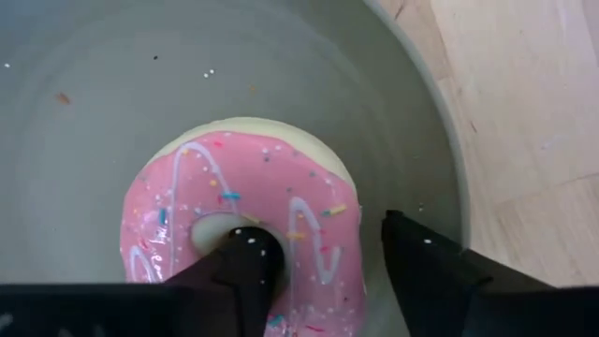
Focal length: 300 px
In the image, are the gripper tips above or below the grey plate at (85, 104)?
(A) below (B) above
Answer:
(A)
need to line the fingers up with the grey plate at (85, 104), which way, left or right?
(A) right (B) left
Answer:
(B)
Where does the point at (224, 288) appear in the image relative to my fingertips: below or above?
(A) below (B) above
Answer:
(A)
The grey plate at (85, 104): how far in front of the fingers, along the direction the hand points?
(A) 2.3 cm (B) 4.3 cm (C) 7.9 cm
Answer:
(A)
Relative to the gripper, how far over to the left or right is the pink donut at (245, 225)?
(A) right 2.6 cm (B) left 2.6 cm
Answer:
(B)
